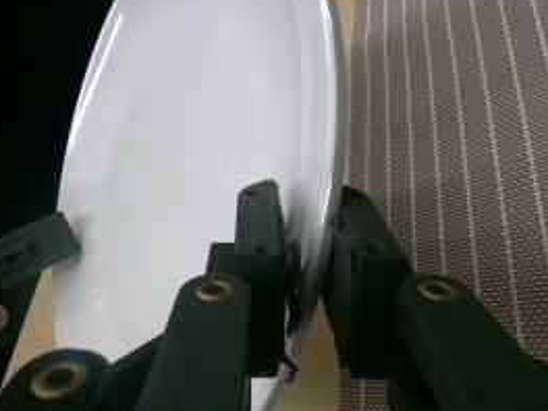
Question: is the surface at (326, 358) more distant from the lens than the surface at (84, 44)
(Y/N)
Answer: N

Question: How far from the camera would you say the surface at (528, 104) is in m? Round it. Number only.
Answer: 0.19

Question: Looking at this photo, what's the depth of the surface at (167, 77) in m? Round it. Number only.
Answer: 0.21

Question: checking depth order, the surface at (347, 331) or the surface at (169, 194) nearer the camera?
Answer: surface at (347, 331)

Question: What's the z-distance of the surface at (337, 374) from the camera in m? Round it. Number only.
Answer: 0.21

